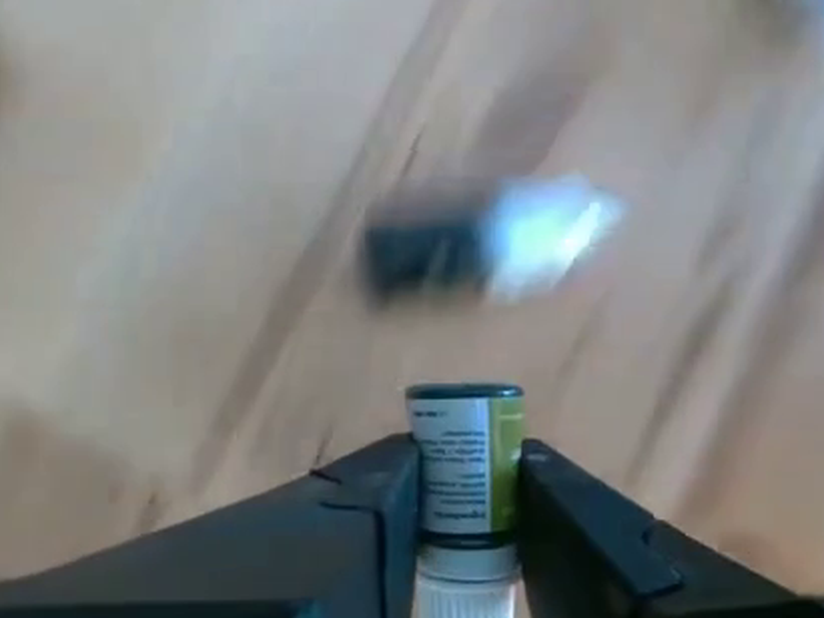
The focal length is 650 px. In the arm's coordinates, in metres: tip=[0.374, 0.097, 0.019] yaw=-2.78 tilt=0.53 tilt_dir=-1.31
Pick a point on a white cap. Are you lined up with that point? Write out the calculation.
White cap: at (466, 604)
Where the gripper would land: (473, 462)
Offset right in the picture ≈ -0.004 m
Offset up in the picture ≈ -0.021 m
Picture right, in the arm's axes = (cos(yaw), sin(yaw)) = (cos(-2.78), sin(-2.78)) = (-0.935, -0.354)
Picture up, in the arm's axes = (-sin(yaw), cos(yaw)) = (0.354, -0.935)
Move = offset right × picture right + offset up × picture up = -0.004 × (-0.935, -0.354) + (-0.021) × (0.354, -0.935) = (-0.004, 0.021) m
Target = tip + move = (0.374, 0.097) + (-0.004, 0.021) = (0.370, 0.118) m
Length of the move = √((-0.004)² + 0.021²) = 0.021 m
Lined up (within 0.02 m)? 0.021 ≥ 0.02, so no
